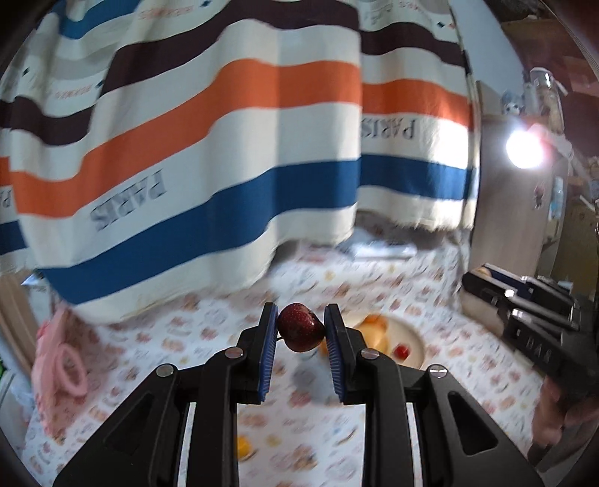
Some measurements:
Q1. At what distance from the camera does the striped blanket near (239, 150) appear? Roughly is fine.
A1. Approximately 0.21 meters.

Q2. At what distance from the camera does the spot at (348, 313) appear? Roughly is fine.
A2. Approximately 0.44 meters.

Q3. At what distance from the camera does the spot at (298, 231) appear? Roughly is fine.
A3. Approximately 0.32 meters.

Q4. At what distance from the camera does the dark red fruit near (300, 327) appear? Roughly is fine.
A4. Approximately 0.11 meters.

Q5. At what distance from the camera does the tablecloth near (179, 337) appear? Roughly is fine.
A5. Approximately 0.36 meters.

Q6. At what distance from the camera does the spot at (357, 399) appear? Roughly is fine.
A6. Approximately 0.06 meters.

